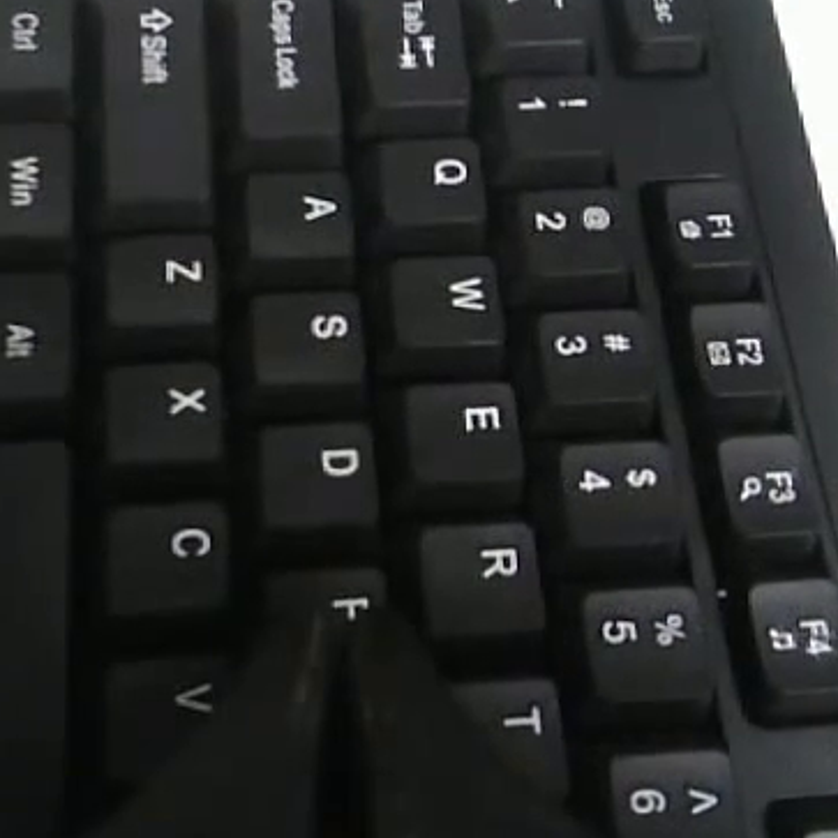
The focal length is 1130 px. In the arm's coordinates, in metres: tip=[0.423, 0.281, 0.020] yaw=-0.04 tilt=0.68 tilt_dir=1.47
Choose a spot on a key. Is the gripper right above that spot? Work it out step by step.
Key: at (8, 324)
Where the gripper would land: (327, 758)
Offset right in the image ≈ -0.042 m
Offset up in the image ≈ 0.053 m
Image right, in the arm's axes = (cos(yaw), sin(yaw)) = (cos(-0.04), sin(-0.04)) = (0.999, -0.040)
Image up, in the arm's axes = (-sin(yaw), cos(yaw)) = (0.040, 0.999)
Move = offset right · image right + offset up · image up = -0.042 · (0.999, -0.040) + 0.053 · (0.040, 0.999) = (-0.040, 0.055) m
New position = tip + move = (0.423, 0.281) + (-0.040, 0.055) = (0.383, 0.336) m
Distance to move = √((-0.040)² + 0.055²) = 0.068 m
Lined up (within 0.02 m)? 0.068 ≥ 0.02, so no
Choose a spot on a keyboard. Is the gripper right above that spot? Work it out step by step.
Keyboard: at (255, 294)
Where the gripper would land: (327, 758)
Offset right in the image ≈ -0.010 m
Offset up in the image ≈ 0.060 m
Image right, in the arm's axes = (cos(yaw), sin(yaw)) = (cos(-0.04), sin(-0.04)) = (0.999, -0.040)
Image up, in the arm's axes = (-sin(yaw), cos(yaw)) = (0.040, 0.999)
Move = offset right · image right + offset up · image up = -0.010 · (0.999, -0.040) + 0.060 · (0.040, 0.999) = (-0.008, 0.060) m
New position = tip + move = (0.423, 0.281) + (-0.008, 0.060) = (0.415, 0.341) m
Distance to move = √((-0.008)² + 0.060²) = 0.061 m
Lined up (within 0.02 m)? 0.061 ≥ 0.02, so no
